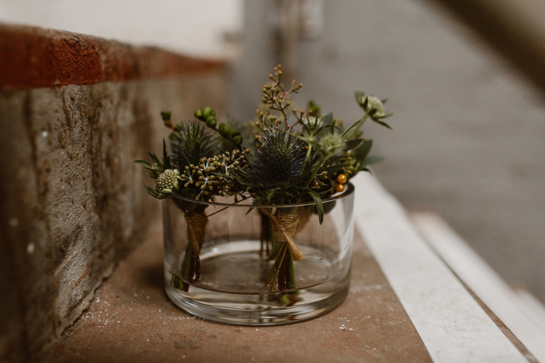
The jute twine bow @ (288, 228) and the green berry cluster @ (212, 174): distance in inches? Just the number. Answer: 2.3
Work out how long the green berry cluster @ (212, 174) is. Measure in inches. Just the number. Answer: 1.8
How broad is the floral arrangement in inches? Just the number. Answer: 6.1
